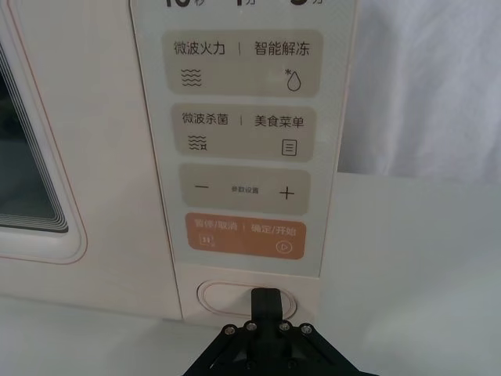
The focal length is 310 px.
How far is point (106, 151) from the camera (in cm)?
14.1
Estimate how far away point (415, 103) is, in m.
0.421
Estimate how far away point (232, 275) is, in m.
0.166
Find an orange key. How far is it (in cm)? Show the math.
Position in the image: (245, 236)
Endpoints: (186, 231), (304, 241)
Apparent size = √((304 − 186)² + (241 − 231)²) = 118 px
Real size ≈ 5.9 cm
Distance from the camera = focal length × real size ÷ apparent size = 310 × 5.9 ÷ 118 = 15.5 cm
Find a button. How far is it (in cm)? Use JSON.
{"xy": [236, 298], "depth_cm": 17.5}
